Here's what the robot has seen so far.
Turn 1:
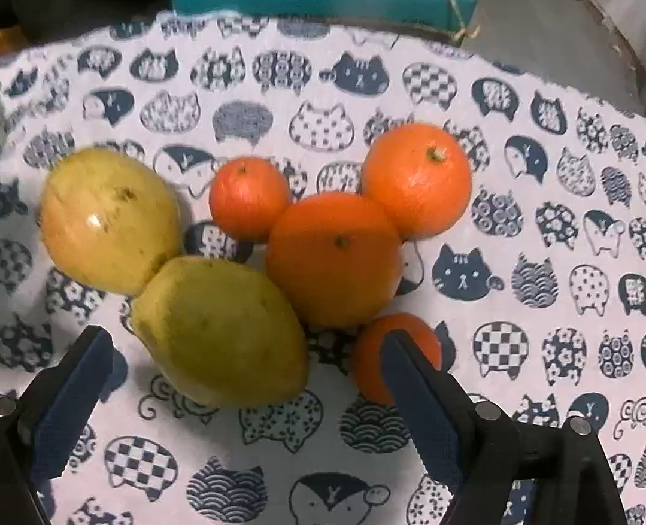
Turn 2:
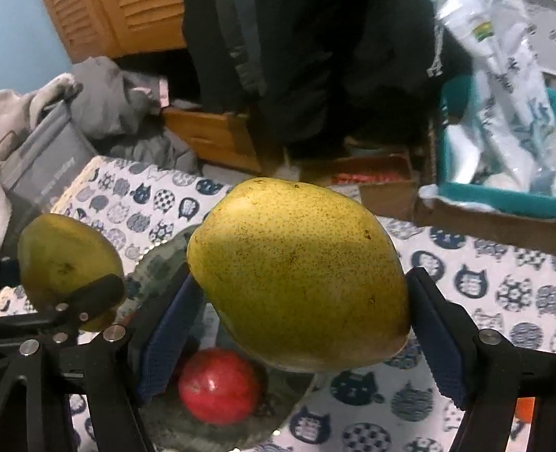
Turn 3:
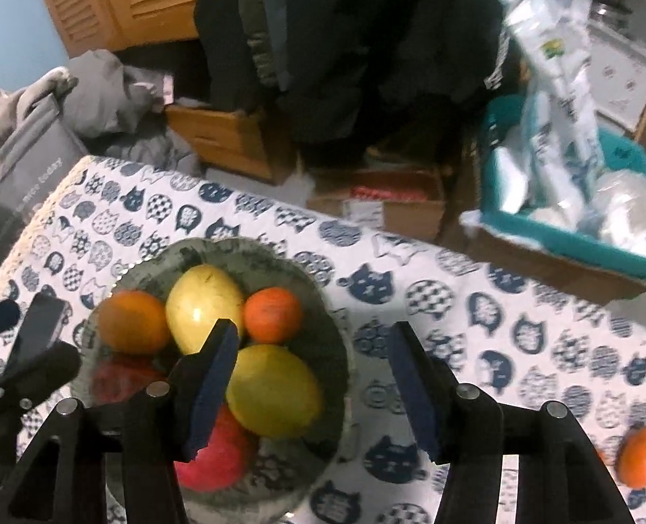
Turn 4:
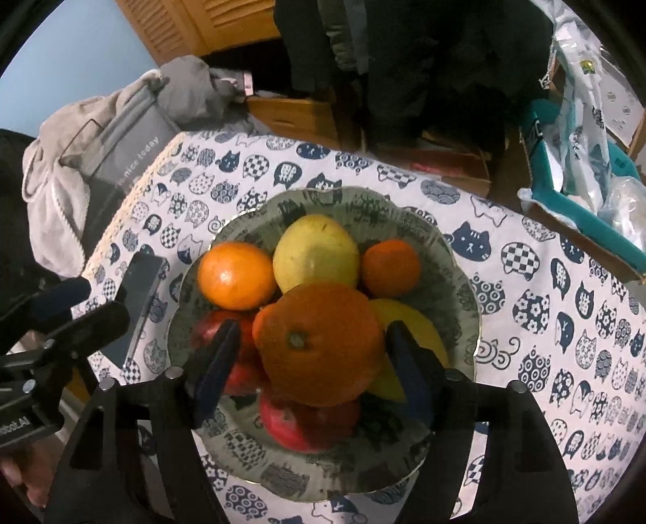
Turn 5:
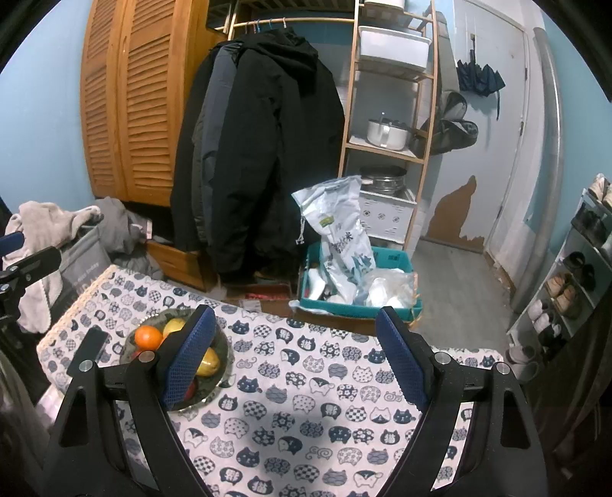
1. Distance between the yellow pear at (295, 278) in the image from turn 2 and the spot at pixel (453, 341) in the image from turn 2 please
1.9 inches
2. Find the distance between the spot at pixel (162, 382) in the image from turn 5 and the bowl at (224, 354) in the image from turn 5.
14.9 inches
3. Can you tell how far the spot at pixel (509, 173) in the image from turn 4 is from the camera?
13.2 inches
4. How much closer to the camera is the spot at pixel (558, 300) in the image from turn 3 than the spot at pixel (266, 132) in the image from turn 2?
23.8 inches
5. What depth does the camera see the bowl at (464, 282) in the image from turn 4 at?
5.6 inches
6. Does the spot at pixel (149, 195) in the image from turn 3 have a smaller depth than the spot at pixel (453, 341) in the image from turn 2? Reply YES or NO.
NO
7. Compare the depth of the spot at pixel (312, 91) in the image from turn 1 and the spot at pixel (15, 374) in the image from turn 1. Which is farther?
the spot at pixel (312, 91) in the image from turn 1
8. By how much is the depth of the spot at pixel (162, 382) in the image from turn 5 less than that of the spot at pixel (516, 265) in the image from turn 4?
4.0 inches
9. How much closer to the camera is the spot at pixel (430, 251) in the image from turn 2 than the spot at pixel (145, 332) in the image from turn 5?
3.5 inches
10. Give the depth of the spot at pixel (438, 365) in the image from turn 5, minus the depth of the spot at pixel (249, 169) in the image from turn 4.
-9.0 inches
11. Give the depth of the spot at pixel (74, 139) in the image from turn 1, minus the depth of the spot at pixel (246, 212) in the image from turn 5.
-17.8 inches
